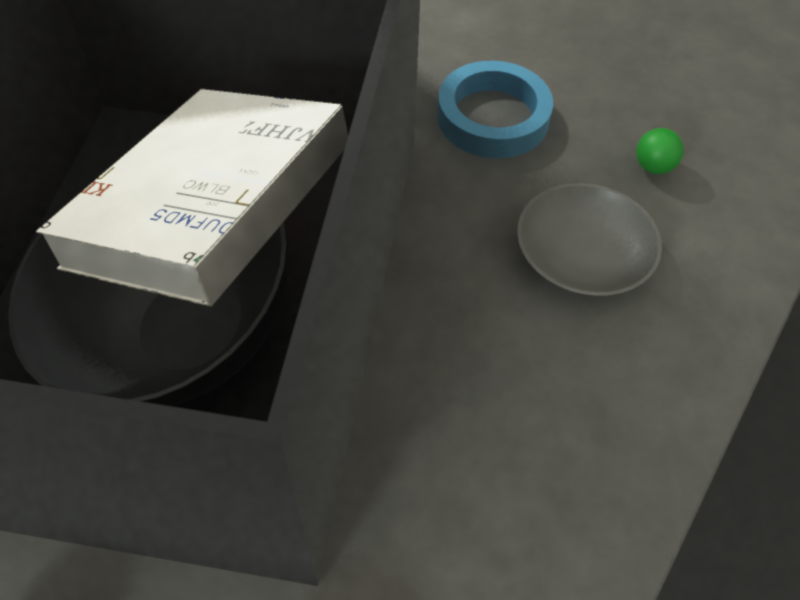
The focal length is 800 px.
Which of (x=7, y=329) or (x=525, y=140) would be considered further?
(x=525, y=140)

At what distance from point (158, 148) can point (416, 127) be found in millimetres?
278

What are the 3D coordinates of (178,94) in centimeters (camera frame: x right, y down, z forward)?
(-19.9, -18.5, 71.6)

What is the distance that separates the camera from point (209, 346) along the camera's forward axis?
582 millimetres

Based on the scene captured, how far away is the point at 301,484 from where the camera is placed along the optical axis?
38.7cm

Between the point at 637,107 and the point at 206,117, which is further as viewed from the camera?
the point at 637,107

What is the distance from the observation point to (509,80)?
2.478ft

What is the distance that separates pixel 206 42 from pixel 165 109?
9.9 cm

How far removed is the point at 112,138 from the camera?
0.721m

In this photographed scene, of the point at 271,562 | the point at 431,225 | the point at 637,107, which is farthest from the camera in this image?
the point at 637,107

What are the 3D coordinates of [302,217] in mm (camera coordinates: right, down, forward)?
(-82, -70, 673)

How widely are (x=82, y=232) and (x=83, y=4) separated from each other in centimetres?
27.8

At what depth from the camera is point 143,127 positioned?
73.0 centimetres

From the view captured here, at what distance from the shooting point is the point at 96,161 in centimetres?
70.5

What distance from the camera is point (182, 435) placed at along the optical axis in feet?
1.099

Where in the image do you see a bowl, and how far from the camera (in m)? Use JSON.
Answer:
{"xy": [589, 239], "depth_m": 0.663}

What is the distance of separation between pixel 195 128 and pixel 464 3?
415 millimetres

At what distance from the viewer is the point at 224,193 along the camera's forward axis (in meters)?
0.482
